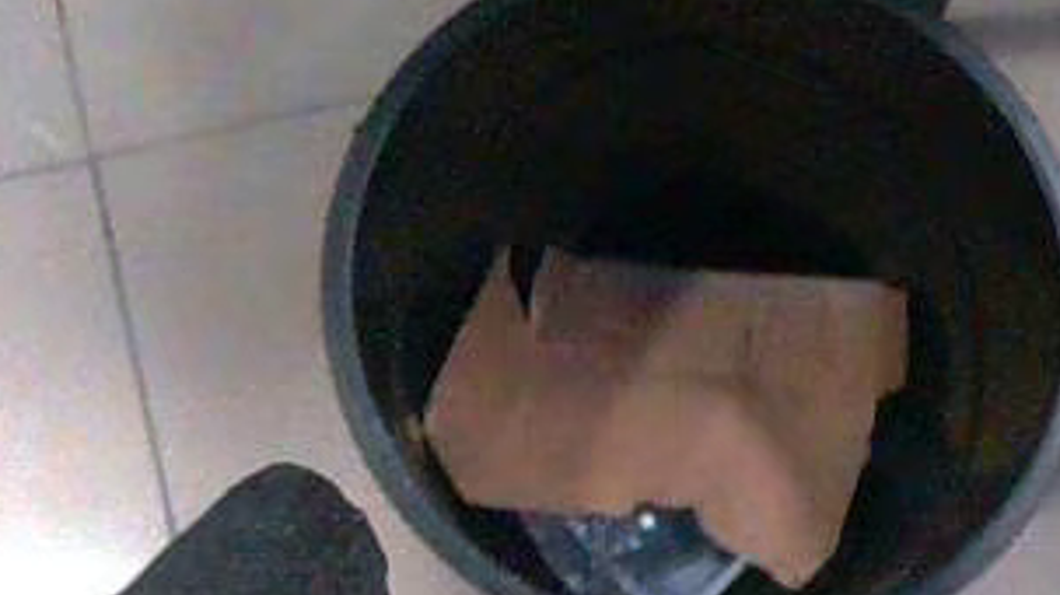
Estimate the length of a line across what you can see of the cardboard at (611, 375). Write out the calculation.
Real size ≈ 18.9 cm
Endpoints: (460, 336), (870, 444)
Size in the image = √((870 - 460)² + (444 - 336)²) = 424 px
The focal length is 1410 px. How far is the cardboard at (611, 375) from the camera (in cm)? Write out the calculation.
Depth = focal length × real size / size in the image = 1410 × 18.9 / 424 = 62.9 cm
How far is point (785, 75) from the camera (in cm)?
56.3
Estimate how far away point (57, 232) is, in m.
0.702
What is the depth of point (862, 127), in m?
0.573
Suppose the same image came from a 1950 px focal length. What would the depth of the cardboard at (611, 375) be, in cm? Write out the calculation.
Depth = focal length × real size / size in the image = 1950 × 18.9 / 424 = 86.9 cm
